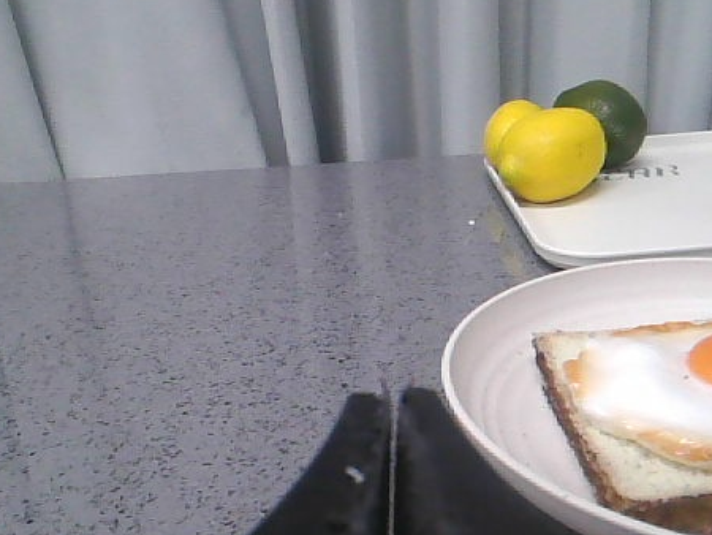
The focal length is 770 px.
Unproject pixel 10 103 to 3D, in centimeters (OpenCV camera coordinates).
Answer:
(-29.6, -14.1, 68.3)

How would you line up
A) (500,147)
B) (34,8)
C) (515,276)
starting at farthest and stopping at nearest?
(34,8) → (500,147) → (515,276)

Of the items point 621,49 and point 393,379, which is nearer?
point 393,379

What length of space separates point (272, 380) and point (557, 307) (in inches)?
5.08

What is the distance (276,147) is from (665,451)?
21.73 inches

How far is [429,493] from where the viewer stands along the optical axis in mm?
86

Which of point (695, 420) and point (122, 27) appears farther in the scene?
point (122, 27)

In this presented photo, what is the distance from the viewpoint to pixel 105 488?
10.92 inches

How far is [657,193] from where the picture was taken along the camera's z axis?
0.546 m

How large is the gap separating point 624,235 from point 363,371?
0.706 ft

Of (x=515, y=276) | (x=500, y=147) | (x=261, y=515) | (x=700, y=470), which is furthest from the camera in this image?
(x=500, y=147)

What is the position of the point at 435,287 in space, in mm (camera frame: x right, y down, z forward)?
(43, 11, 420)

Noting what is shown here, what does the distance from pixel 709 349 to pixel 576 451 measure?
62mm

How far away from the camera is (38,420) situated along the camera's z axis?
0.327 metres

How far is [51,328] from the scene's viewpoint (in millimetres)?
419

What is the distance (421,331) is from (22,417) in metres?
0.177

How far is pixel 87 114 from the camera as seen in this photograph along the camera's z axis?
69.8 centimetres

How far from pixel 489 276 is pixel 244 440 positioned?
7.33 inches

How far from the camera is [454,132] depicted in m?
0.714

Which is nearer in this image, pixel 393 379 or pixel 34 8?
pixel 393 379

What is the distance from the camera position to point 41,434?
0.317 m

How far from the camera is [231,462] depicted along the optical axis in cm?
28.2

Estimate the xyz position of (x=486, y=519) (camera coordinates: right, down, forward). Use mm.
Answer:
(13, 26, 79)
